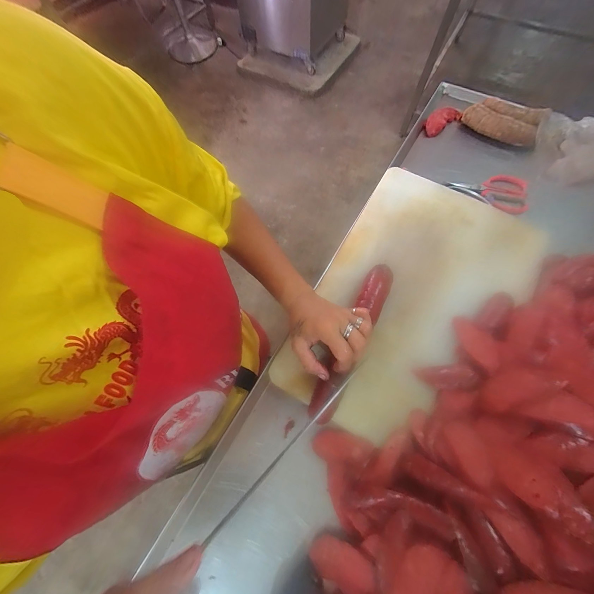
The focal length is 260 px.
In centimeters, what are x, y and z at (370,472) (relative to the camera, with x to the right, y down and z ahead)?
(8.8, 21.0, 30.7)

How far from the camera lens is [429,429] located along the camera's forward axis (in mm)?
315

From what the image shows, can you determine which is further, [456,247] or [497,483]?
[456,247]

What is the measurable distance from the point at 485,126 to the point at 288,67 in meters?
2.014

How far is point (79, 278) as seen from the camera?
0.494ft

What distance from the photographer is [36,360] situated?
13.9 cm

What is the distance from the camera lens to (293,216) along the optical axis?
1.484m

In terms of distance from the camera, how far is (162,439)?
0.216m

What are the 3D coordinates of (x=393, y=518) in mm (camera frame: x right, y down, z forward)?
(108, 249, 288)

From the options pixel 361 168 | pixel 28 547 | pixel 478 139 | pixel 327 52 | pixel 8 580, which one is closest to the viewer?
pixel 28 547

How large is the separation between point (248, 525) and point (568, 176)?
2.567 feet

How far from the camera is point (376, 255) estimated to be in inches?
16.54

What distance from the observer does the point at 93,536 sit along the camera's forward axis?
42.44 inches

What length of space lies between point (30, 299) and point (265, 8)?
251.6cm

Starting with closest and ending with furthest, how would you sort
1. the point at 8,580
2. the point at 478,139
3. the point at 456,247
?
the point at 8,580 → the point at 456,247 → the point at 478,139

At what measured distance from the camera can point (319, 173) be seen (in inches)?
60.32

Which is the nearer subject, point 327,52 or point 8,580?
point 8,580

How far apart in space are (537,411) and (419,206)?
335 millimetres

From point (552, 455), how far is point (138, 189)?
1.440 ft

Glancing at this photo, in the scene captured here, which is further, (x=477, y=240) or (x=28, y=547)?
(x=477, y=240)

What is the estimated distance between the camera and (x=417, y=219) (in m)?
0.442

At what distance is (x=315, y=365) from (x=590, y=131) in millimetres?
668

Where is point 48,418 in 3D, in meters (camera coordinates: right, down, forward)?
(-0.147, 0.072, 0.152)
